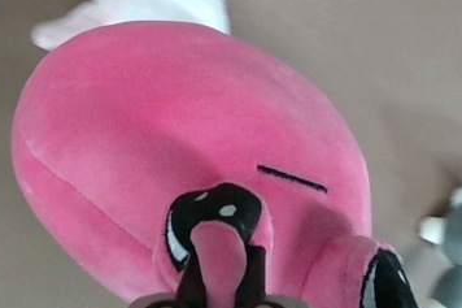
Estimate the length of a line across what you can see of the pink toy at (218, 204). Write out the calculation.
Actual span ≈ 12.8 cm
Opposite edges: (76, 259), (360, 151)
Span in pixels = √((360 − 76)² + (259 − 151)²) = 304 px
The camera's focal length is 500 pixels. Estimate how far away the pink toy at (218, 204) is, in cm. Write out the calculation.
Depth = focal length × actual span / span in pixels = 500 × 12.8 / 304 = 21.1 cm
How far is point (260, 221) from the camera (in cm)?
16.1
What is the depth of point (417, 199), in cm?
75.1
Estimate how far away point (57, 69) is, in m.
0.212
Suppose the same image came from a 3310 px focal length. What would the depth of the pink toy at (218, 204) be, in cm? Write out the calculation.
Depth = focal length × actual span / span in pixels = 3310 × 12.8 / 304 = 139.4 cm
